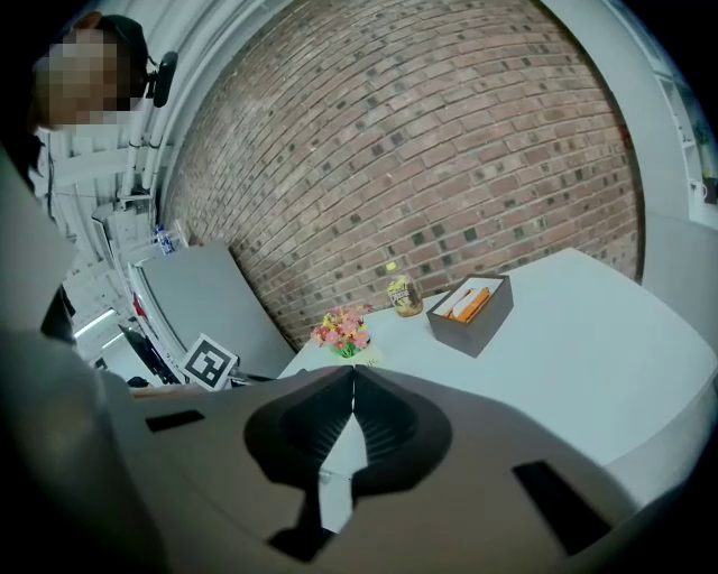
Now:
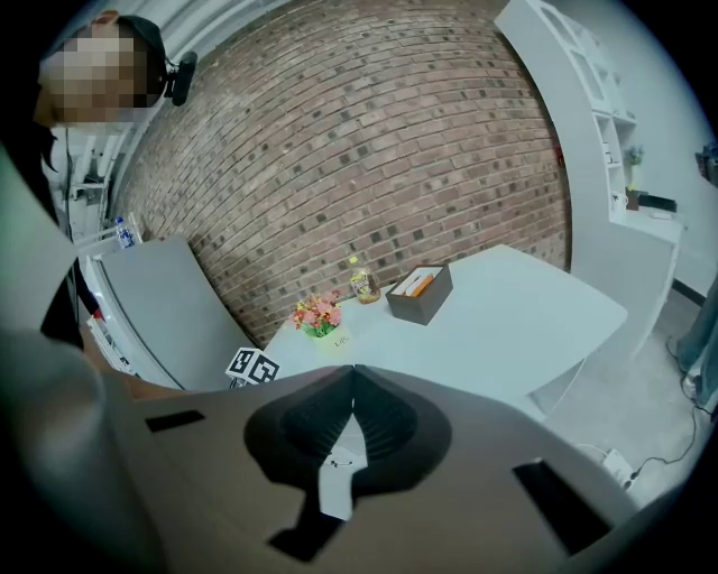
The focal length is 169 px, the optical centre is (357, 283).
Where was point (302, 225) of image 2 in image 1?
[335, 228]
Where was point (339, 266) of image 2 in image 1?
[376, 272]
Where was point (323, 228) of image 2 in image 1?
[358, 229]
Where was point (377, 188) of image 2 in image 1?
[418, 181]
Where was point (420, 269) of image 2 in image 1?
[472, 280]
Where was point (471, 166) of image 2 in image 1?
[529, 148]
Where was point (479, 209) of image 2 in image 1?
[543, 202]
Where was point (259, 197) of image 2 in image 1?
[291, 200]
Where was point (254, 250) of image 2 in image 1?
[289, 254]
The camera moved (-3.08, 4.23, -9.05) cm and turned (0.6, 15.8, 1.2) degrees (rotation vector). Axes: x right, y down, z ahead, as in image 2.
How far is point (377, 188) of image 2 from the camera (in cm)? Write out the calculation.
Match in image 1: (418, 181)
Lens distortion: too large to triangulate
Depth: about 65.3 cm
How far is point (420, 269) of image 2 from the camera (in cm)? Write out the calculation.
Match in image 1: (472, 280)
Lens distortion: too large to triangulate
Depth: about 60.6 cm
